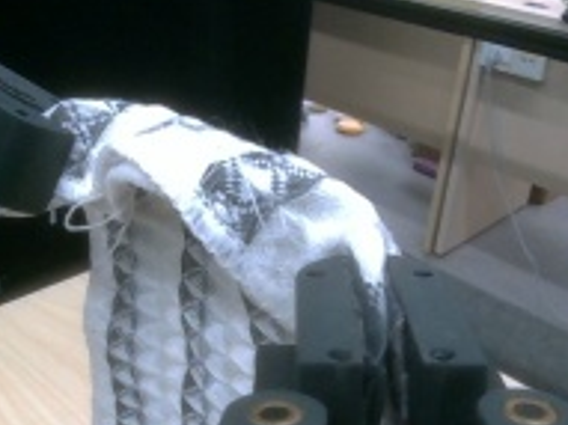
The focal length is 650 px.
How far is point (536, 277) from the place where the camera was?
1.871 metres

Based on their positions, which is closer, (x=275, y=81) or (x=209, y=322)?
(x=209, y=322)

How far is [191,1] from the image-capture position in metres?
1.429

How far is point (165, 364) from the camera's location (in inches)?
6.02

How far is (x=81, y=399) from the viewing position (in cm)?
50.4

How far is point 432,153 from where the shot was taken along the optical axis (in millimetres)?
2519

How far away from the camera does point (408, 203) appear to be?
88.83 inches

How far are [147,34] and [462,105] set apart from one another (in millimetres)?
848

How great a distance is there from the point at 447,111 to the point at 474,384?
5.941 ft

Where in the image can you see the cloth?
(191, 295)

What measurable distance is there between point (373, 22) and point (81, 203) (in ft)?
6.084

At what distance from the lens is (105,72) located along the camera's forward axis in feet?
4.354

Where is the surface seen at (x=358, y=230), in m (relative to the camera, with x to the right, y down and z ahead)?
(0.011, 0.003, 0.098)

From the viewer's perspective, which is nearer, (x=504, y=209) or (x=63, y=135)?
(x=63, y=135)

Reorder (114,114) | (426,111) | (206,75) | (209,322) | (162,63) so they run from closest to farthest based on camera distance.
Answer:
(209,322) < (114,114) < (162,63) < (206,75) < (426,111)

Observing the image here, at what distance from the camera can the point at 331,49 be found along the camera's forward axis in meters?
2.052

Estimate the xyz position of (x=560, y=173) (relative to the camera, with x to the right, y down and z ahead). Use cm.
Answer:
(71.1, -9.8, 165.0)

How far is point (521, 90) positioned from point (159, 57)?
0.906 m
